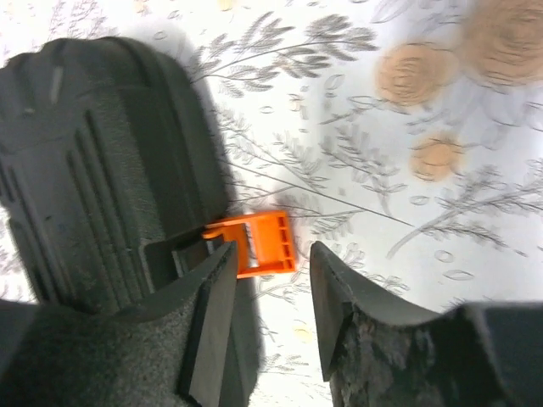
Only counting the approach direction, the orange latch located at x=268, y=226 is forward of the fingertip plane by 0.034 m.
